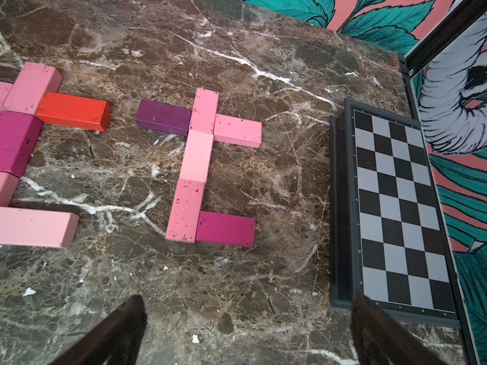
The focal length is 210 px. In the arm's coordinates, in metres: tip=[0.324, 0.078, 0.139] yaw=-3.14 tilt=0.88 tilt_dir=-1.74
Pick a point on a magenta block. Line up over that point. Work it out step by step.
Magenta block: at (222, 228)
Spot straight below the gripper: (222, 291)
Gap right in the image ≈ -0.005 m
Gap up in the image ≈ 0.056 m
Image right, in the arm's axes = (cos(yaw), sin(yaw)) = (cos(-3.14), sin(-3.14)) = (-1.000, -0.002)
Image up, in the arm's axes = (-sin(yaw), cos(yaw)) = (0.002, -1.000)
Move = gap right × image right + gap up × image up = -0.005 × (-1.000, -0.002) + 0.056 × (0.002, -1.000) = (0.005, -0.056) m
Target = tip + move = (0.324, 0.078) + (0.005, -0.056) = (0.329, 0.022) m
Length of the move = √(0.005² + (-0.056)²) = 0.056 m
Lined up before the move (within 0.02 m)? 0.056 ≥ 0.02, so no
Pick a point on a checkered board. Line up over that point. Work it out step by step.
Checkered board: at (396, 237)
Spot straight below the gripper: (222, 291)
Gap right in the image ≈ 0.192 m
Gap up in the image ≈ 0.054 m
Image right, in the arm's axes = (cos(yaw), sin(yaw)) = (cos(-3.14), sin(-3.14)) = (-1.000, -0.002)
Image up, in the arm's axes = (-sin(yaw), cos(yaw)) = (0.002, -1.000)
Move = gap right × image right + gap up × image up = 0.192 × (-1.000, -0.002) + 0.054 × (0.002, -1.000) = (-0.192, -0.054) m
Target = tip + move = (0.324, 0.078) + (-0.192, -0.054) = (0.132, 0.024) m
Length of the move = √((-0.192)² + (-0.054)²) = 0.199 m
Lined up before the move (within 0.02 m)? 0.199 ≥ 0.02, so no
